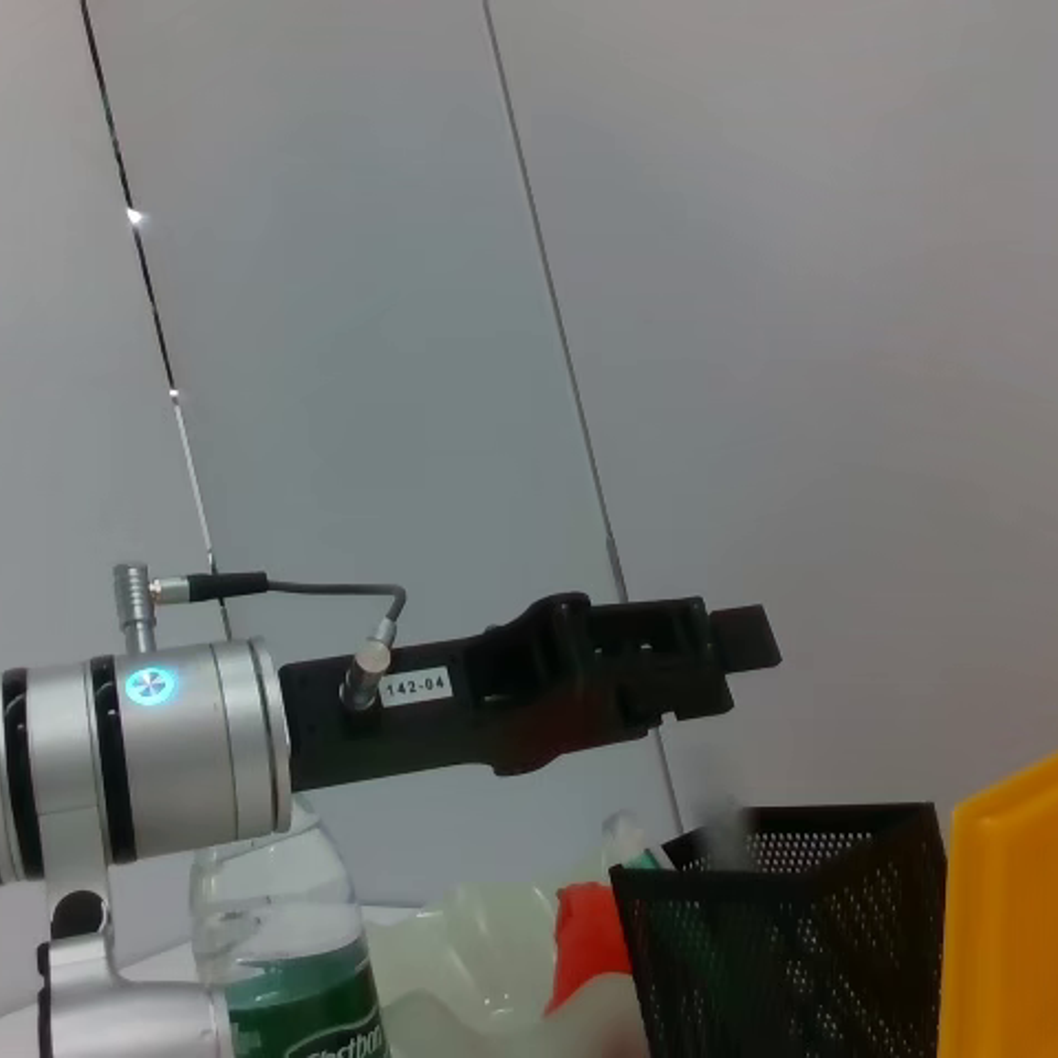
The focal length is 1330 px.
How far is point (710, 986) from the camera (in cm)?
38.3
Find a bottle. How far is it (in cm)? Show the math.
Position in the image: (276, 915)
Opposite edges: (197, 958), (363, 923)
Size in the image = √((363 − 197)² + (958 − 923)²) = 170 px
True size ≈ 5.8 cm
Distance = focal length × true size / size in the image = 1330 × 5.8 / 170 = 45.4 cm
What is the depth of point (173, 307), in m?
1.01
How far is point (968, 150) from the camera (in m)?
0.55
